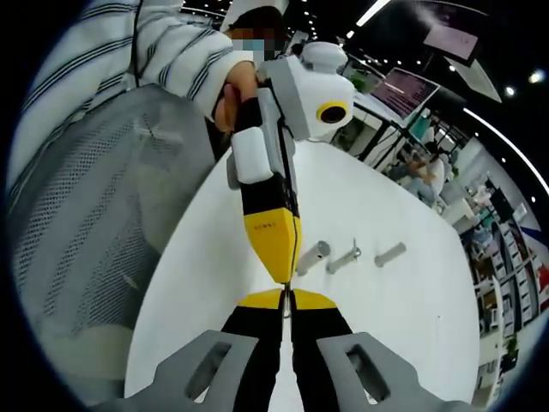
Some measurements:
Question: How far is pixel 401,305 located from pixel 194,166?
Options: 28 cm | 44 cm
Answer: 44 cm

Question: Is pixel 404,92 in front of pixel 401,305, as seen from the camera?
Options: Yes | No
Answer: No

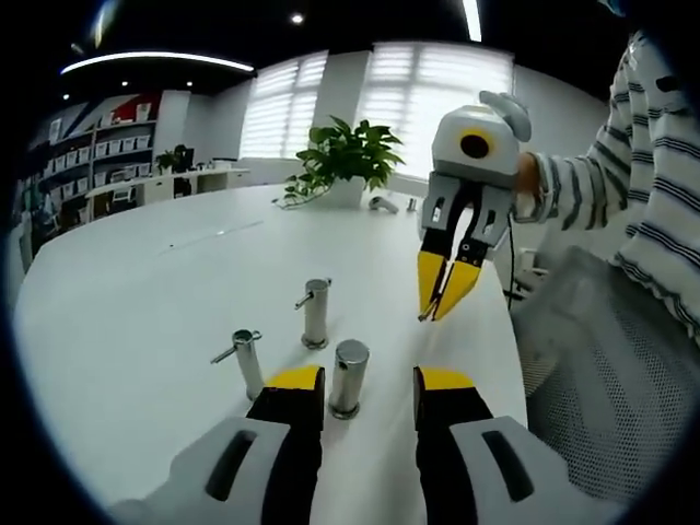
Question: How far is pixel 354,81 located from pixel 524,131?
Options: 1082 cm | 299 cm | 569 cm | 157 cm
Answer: 299 cm

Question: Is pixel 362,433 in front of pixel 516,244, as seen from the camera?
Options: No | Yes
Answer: Yes

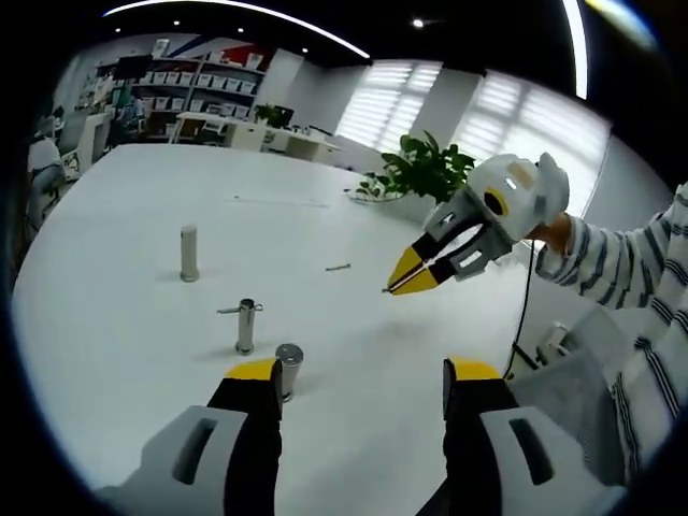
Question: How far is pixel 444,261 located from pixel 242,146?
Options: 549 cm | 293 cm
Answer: 293 cm

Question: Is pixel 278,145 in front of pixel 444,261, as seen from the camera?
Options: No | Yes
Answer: No

